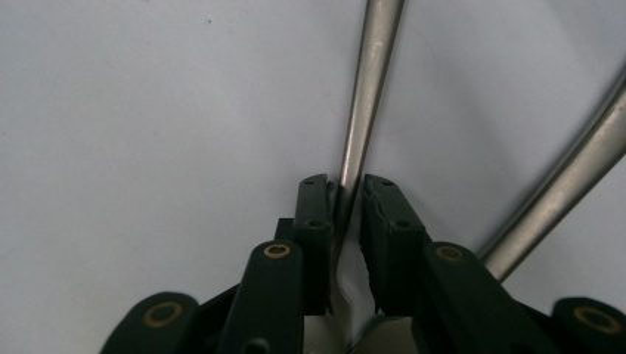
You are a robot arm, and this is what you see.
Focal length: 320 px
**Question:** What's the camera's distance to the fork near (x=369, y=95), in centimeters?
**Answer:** 10.6 centimeters.

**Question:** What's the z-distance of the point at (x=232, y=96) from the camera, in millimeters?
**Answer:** 107 millimeters.

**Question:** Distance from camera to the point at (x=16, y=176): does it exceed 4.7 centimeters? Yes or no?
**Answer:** Yes.

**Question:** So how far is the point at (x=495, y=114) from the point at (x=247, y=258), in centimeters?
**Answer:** 9.6 centimeters.

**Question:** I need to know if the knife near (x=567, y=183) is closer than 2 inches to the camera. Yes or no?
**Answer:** No.

